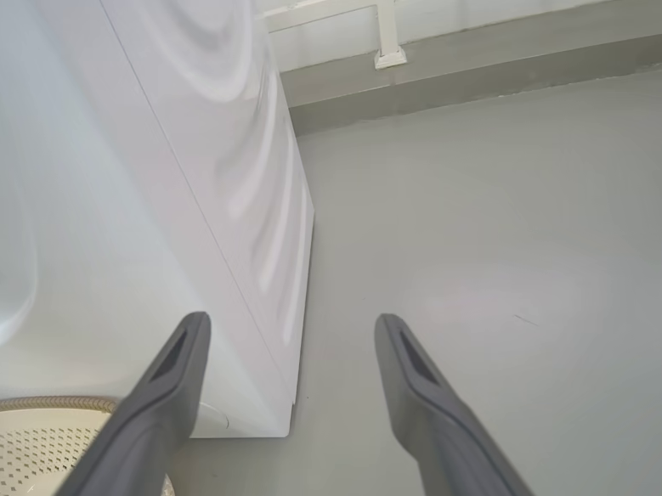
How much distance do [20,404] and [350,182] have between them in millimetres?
696

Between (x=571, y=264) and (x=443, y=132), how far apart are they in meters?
0.463

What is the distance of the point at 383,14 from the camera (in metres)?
1.052

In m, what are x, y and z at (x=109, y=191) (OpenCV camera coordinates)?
(-0.131, -0.034, 0.238)

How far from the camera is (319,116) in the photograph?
3.511ft

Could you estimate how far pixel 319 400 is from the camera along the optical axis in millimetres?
516

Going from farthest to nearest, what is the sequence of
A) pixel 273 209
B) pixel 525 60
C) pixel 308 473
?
1. pixel 525 60
2. pixel 273 209
3. pixel 308 473

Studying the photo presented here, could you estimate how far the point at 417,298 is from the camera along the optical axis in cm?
61.9

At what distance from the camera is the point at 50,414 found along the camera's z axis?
16.10 inches

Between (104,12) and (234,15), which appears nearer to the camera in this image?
(104,12)

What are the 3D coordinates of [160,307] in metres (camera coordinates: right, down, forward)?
(-0.131, 0.045, 0.304)

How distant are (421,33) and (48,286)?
113.8 centimetres

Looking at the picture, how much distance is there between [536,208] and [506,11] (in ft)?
2.252

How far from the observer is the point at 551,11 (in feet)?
3.795

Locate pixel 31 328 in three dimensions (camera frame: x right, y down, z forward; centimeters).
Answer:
(-25.9, 6.8, 32.8)

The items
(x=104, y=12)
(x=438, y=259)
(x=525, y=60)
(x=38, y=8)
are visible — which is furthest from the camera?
(x=525, y=60)

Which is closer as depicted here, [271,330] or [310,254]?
[271,330]

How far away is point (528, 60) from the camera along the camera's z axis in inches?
39.01

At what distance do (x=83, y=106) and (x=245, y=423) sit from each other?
34.8cm

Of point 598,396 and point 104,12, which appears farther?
point 598,396

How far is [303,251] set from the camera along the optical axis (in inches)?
26.33

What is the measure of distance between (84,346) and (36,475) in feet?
0.970

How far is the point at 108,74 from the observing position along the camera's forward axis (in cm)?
22.4
